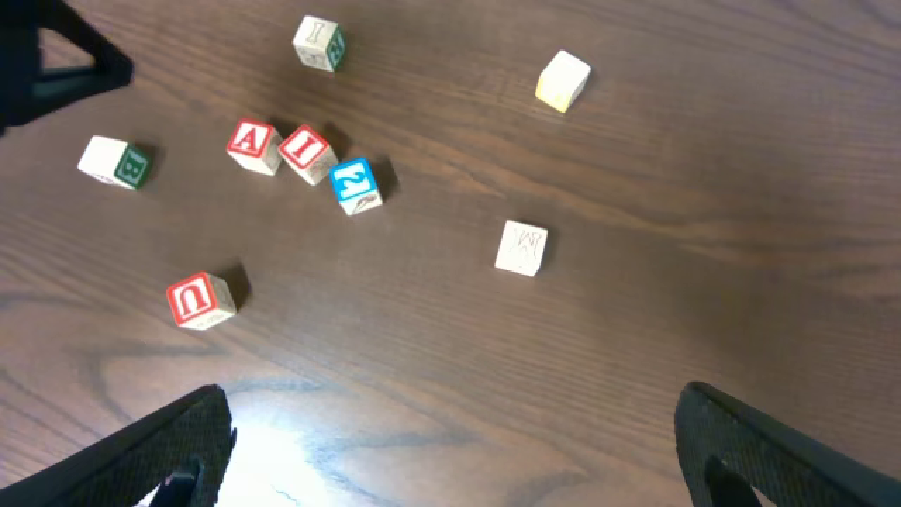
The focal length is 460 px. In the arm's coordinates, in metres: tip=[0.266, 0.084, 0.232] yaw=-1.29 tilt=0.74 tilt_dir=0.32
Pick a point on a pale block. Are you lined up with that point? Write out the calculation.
Pale block: pixel (521, 252)
Where the gripper would land, going straight down: (458, 403)
Gap right in the picture ≈ 0.044 m
Gap up in the picture ≈ 0.103 m
Picture right, in the arm's axes = (cos(yaw), sin(yaw)) = (cos(-1.29), sin(-1.29)) = (0.277, -0.961)
Picture up, in the arm's axes = (-sin(yaw), cos(yaw)) = (0.961, 0.277)
Move = gap right · picture right + gap up · picture up = 0.044 · (0.277, -0.961) + 0.103 · (0.961, 0.277) = (0.111, -0.014) m
New position = tip + move = (0.266, 0.084) + (0.111, -0.014) = (0.377, 0.070) m
Length of the move = √(0.111² + (-0.014)²) = 0.112 m
Lined up (within 0.02 m)? 0.112 ≥ 0.02, so no
